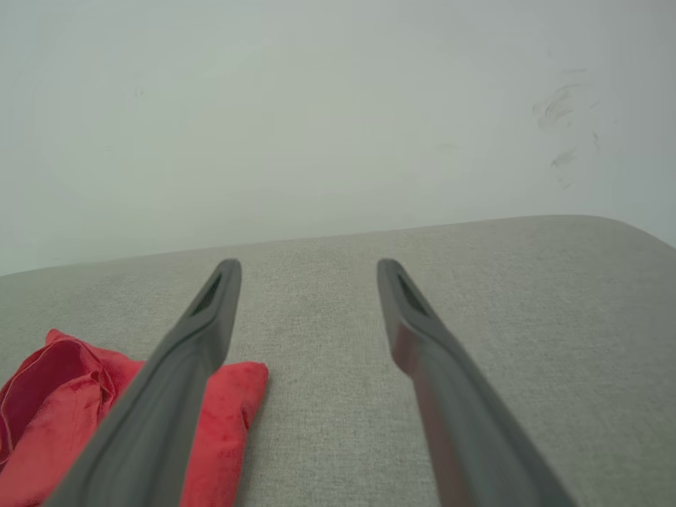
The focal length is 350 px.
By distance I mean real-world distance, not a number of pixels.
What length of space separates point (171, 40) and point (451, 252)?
0.590 m

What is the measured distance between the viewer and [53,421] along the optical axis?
20.3cm

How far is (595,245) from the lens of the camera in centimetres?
40.6

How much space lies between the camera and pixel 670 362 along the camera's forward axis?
0.252 m

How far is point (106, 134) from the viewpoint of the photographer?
0.652 meters

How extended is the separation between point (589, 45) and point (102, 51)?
32.83 inches

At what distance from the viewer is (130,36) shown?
0.570 meters

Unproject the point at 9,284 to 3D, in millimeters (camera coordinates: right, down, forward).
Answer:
(-536, 52, 500)

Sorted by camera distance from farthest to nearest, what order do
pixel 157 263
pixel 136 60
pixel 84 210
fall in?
pixel 84 210 > pixel 136 60 > pixel 157 263

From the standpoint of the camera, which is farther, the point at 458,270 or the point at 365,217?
the point at 365,217

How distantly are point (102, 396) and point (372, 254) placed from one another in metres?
0.311

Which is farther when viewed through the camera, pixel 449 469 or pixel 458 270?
pixel 458 270

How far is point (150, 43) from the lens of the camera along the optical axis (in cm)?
57.5

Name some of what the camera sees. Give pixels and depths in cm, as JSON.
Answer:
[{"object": "garment", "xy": [68, 415], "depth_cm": 20.5}]

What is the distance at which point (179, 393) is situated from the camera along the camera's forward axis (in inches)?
2.53

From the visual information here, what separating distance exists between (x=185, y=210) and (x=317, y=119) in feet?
1.128

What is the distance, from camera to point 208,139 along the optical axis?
0.649 m

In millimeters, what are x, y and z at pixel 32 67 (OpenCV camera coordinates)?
(-600, -366, 596)
